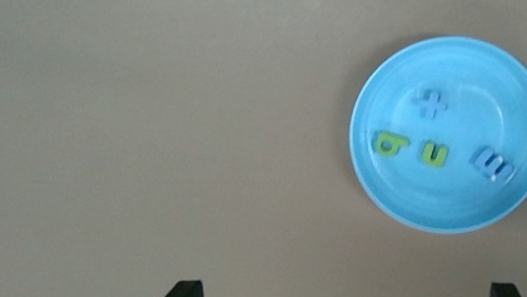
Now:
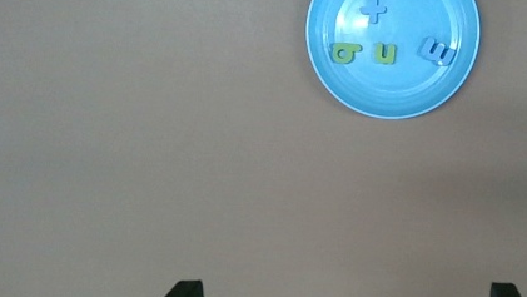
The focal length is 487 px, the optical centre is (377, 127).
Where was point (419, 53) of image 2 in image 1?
[473, 162]
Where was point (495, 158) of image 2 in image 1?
[526, 288]
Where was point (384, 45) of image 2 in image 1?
[436, 145]
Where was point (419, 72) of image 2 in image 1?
[468, 182]
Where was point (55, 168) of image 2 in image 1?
[33, 196]
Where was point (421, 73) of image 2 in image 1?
[469, 184]
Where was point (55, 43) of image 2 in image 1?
[60, 59]
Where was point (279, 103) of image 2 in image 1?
[303, 181]
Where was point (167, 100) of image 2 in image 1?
[175, 150]
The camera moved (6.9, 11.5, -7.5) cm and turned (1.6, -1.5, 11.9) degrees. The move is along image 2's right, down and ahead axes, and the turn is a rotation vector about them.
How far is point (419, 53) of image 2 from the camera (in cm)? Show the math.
In image 1: (473, 162)
Lens distortion: small
Without the rotation = (473, 162) rotated by (-1.6, 1.5, -11.9) degrees = (493, 154)
Shift in y = 154 - 53 = 101 px
Pixels from centre = 154 - 127 = 27 px
Depth = (focal length × move down - pixels from centre × move ahead) / shift = (487 × 11.5 - 27 × (-7.5)) / 101 = (5600.5 - (-202.5)) / 101 = 5803 / 101 = 57.5 cm
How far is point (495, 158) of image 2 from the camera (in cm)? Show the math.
In image 1: (526, 288)
Lens distortion: small
Without the rotation = (526, 288) rotated by (-1.6, 1.5, -11.9) degrees = (573, 268)
Shift in y = 268 - 158 = 110 px
Pixels from centre = 268 - 127 = 141 px
Depth = (focal length × move down - pixels from centre × move ahead) / shift = (487 × 11.5 - 141 × (-7.5)) / 110 = (5600.5 - (-1057.5)) / 110 = 6658 / 110 = 60.5 cm
